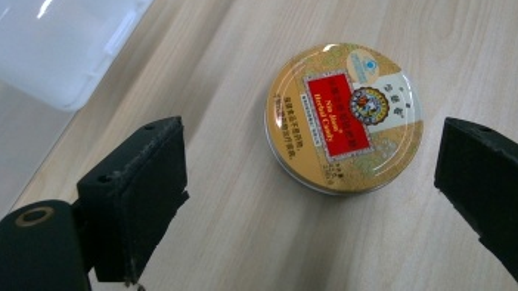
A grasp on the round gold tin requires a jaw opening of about 68 millimetres.
